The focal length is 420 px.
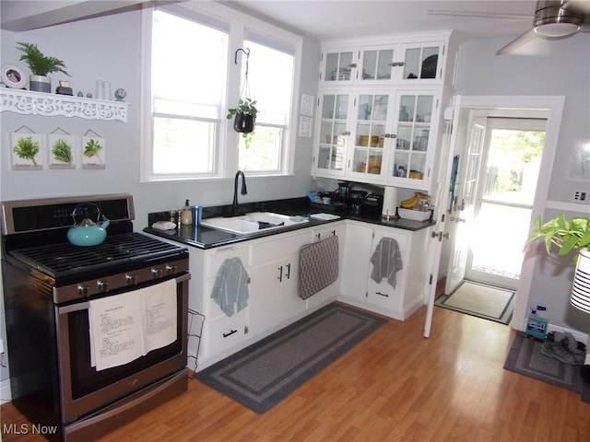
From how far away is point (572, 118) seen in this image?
3.49 m

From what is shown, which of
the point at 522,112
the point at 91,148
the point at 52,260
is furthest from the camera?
the point at 522,112

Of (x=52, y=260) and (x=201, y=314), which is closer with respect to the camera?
(x=52, y=260)

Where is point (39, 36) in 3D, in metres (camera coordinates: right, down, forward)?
(-1.34, -0.97, 2.21)

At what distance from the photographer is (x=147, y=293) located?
222 cm

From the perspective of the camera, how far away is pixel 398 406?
2.62 metres

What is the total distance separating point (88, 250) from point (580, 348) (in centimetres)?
384

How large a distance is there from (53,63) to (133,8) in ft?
2.13

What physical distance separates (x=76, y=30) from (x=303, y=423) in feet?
8.42

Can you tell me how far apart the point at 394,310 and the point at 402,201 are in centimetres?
112

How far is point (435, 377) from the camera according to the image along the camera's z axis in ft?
9.77

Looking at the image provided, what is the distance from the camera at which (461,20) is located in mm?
3279

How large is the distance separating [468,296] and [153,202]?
3507 mm

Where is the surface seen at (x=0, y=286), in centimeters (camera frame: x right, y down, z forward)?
(-161, 36, 230)

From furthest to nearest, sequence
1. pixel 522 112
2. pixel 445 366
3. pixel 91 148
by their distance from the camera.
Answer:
pixel 522 112 > pixel 445 366 > pixel 91 148

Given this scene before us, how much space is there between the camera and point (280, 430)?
7.63ft

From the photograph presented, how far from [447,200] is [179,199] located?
2.15 m

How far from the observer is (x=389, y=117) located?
3977 mm

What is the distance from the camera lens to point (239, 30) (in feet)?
11.0

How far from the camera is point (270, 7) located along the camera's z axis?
3.25 meters

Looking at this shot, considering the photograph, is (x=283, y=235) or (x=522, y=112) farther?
(x=522, y=112)

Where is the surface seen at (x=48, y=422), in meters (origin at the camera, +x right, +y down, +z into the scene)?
(-1.22, 1.00, 2.08)
